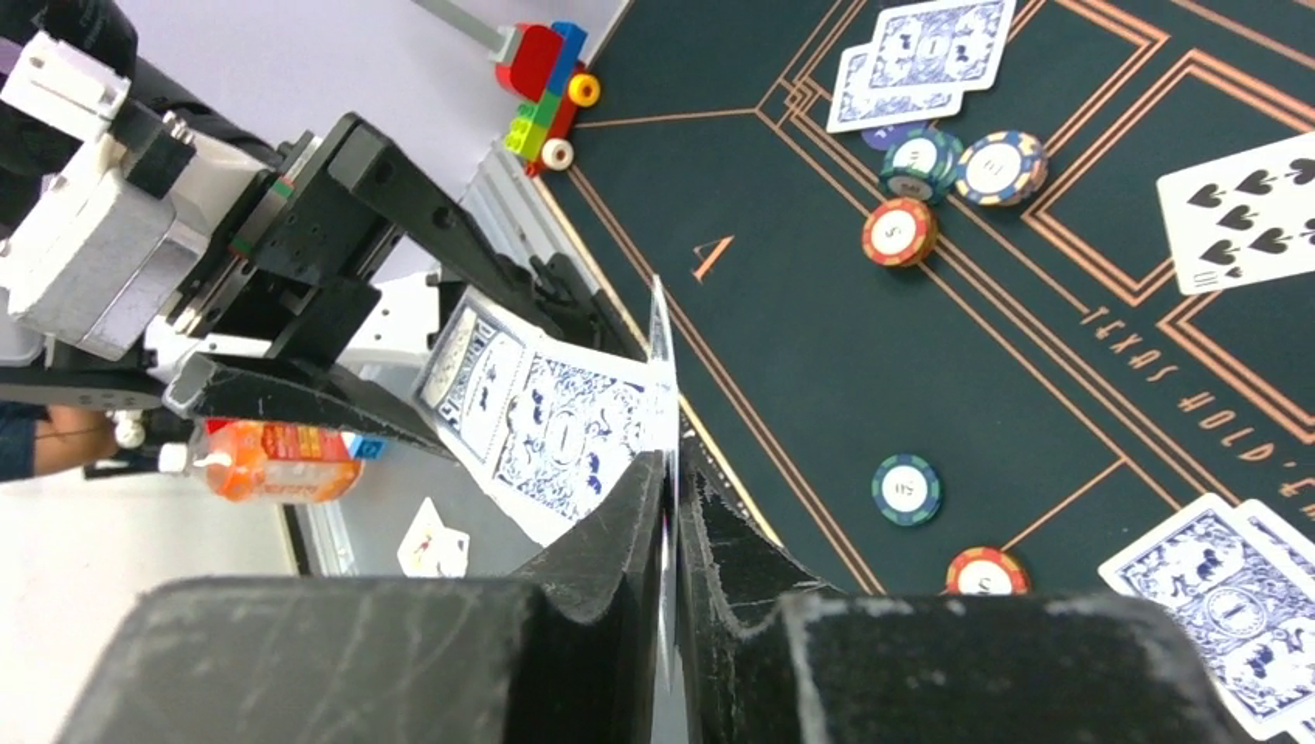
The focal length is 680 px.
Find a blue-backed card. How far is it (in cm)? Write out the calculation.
Pixel: (938, 39)
Edge pixels: (872, 46), (1004, 46)
Span in the image = 1004 - 872 = 132 px
Physical span ≈ 8.5 cm
Distance from the camera = focal length · physical span / span in the image = 680 · 8.5 / 132 = 43.8 cm
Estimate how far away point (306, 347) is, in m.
0.279
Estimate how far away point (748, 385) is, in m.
0.489
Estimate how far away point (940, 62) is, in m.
0.418
